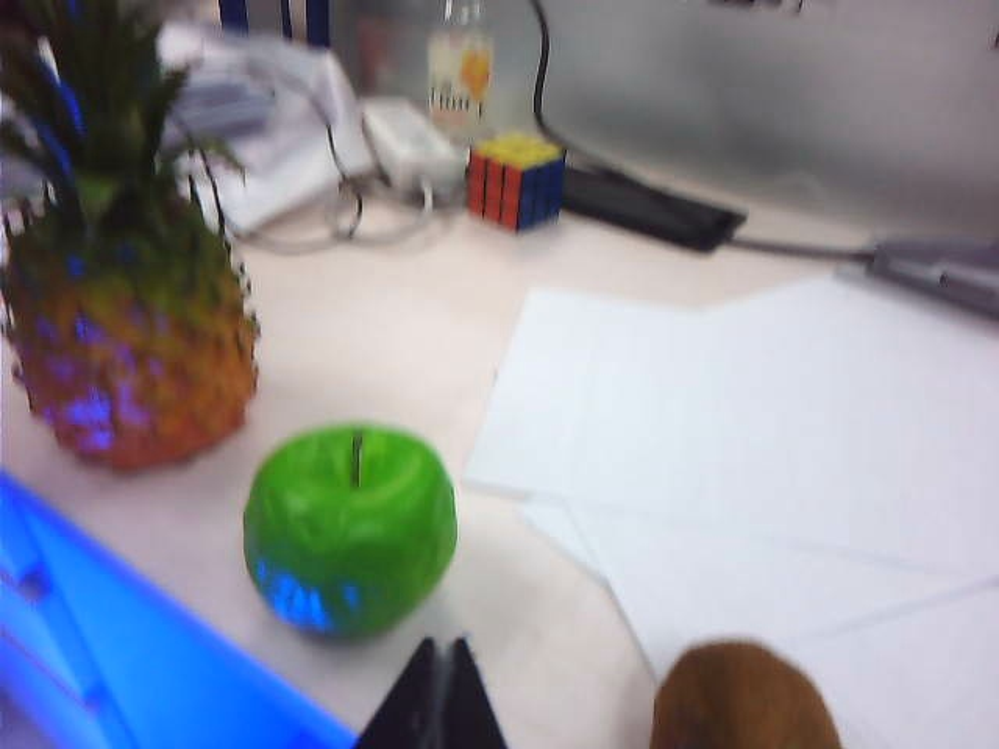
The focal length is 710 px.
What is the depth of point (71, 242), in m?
0.276
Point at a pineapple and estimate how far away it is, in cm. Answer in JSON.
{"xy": [130, 328], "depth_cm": 28.7}
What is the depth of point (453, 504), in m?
0.271
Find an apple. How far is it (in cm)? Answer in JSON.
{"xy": [348, 515], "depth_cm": 24.0}
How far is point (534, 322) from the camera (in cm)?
47.5
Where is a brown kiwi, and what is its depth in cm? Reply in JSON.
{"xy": [729, 695], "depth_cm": 21.4}
